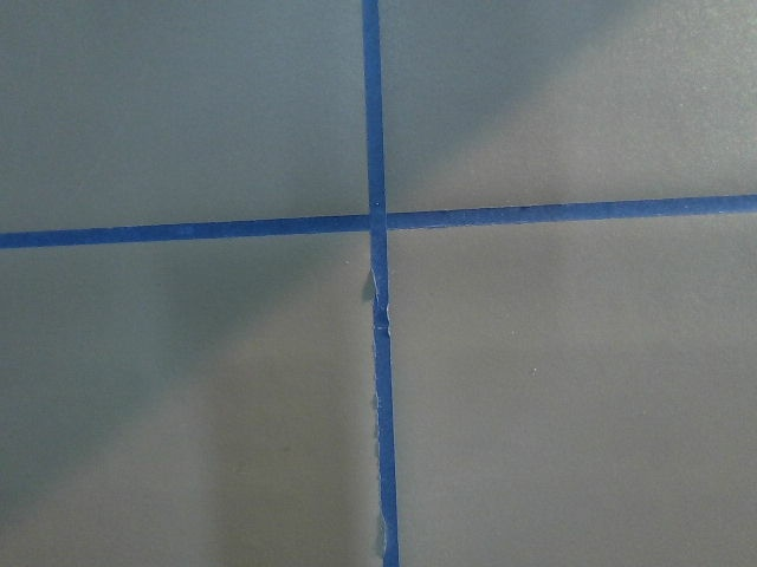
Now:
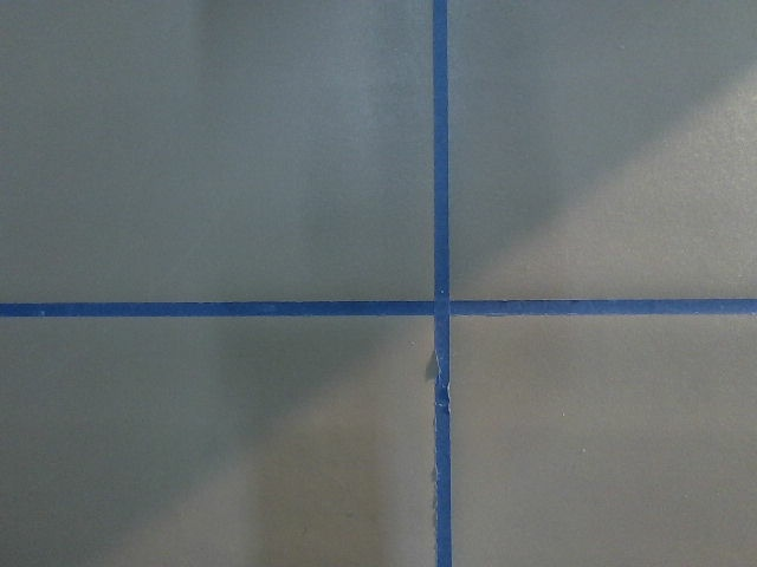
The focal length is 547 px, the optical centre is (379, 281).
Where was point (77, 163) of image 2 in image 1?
out of view
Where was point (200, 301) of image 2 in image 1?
[110, 226]
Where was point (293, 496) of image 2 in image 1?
[226, 432]
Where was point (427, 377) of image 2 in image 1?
[364, 298]
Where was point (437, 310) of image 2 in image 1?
[372, 224]
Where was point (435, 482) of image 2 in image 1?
[377, 410]
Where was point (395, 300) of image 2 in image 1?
[326, 215]
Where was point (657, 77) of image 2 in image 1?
out of view
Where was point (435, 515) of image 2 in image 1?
[378, 445]
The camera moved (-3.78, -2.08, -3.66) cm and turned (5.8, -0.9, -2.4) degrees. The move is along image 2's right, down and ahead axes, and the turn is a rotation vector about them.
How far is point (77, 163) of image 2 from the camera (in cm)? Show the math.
Match in image 1: out of view, so can't triangulate
Depth ~ 40.5 cm
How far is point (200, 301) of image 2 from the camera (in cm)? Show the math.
Match in image 1: (110, 226)
Lens distortion: small
Without the rotation = (110, 226) rotated by (-5.8, 0.9, 2.4) degrees = (124, 271)
Disparity in x = 124 - 200 = -76 px
Pixels from centre = 124 - 379 = -255 px
Depth = (focal length * move right - pixels from centre * move ahead) / disparity = (547 * (-3.78) - (-255) * (-3.66)) / (-76) = (-2067.66 - 933.3) / (-76) = -3000.96 / (-76) = 39.5 cm
